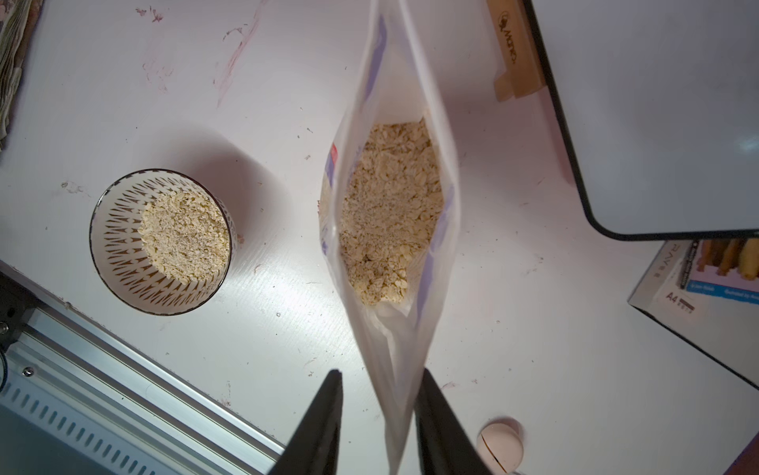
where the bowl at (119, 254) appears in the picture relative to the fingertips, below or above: above
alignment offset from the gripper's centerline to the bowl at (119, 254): left: 22.6 centimetres, down: 3.2 centimetres
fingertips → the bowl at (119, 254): 26.5 centimetres
